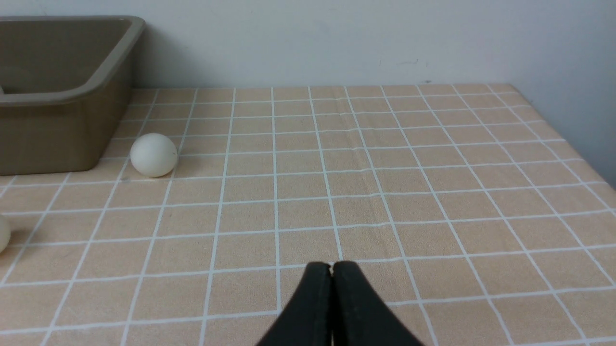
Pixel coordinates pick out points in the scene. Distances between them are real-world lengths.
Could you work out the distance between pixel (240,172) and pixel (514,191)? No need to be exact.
approx 254 mm
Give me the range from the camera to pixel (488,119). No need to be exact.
I'd estimate 495 mm.
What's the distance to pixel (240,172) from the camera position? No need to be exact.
Depth: 421 mm.
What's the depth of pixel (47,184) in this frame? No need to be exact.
405 mm, roughly.
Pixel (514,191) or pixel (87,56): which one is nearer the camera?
Going with pixel (514,191).
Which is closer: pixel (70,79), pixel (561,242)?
The nearer one is pixel (561,242).
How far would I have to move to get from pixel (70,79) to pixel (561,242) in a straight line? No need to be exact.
I get 556 mm.
